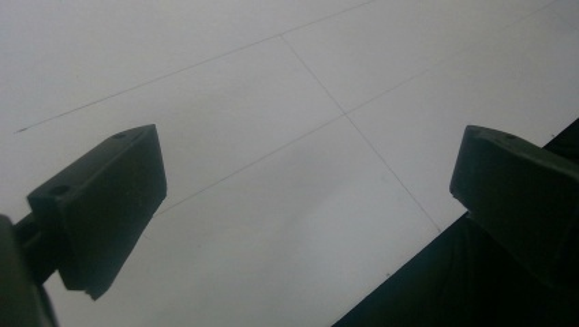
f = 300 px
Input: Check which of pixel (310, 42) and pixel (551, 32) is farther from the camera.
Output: Pixel (551, 32)
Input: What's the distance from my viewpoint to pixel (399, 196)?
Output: 20.6 centimetres
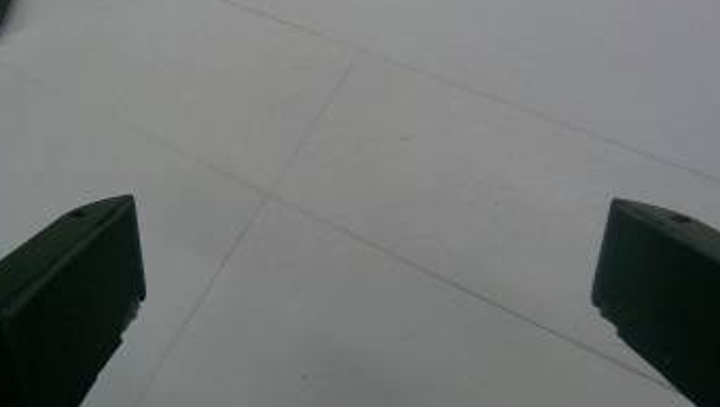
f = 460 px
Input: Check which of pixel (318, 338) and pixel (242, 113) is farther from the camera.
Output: Pixel (242, 113)
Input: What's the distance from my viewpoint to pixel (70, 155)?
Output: 21.1 centimetres
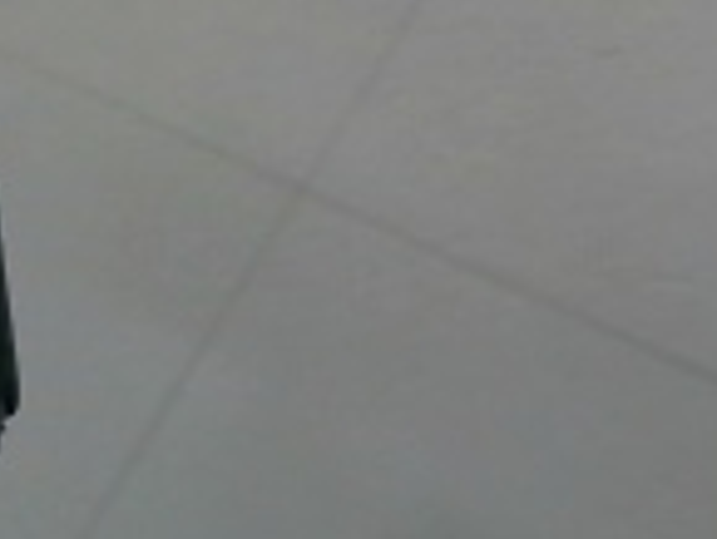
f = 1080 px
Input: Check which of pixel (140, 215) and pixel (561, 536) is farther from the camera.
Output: Pixel (140, 215)
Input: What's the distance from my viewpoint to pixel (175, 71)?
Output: 22.7 centimetres
